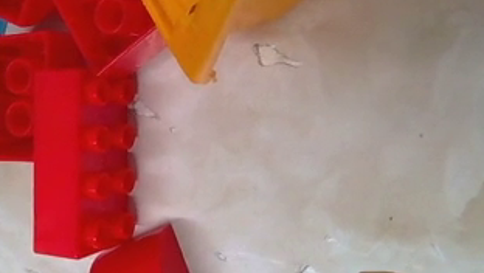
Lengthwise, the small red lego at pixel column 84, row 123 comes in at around 0.063 m.
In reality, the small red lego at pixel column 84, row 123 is 0.036 m wide.
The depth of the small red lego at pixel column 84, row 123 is 0.205 m.
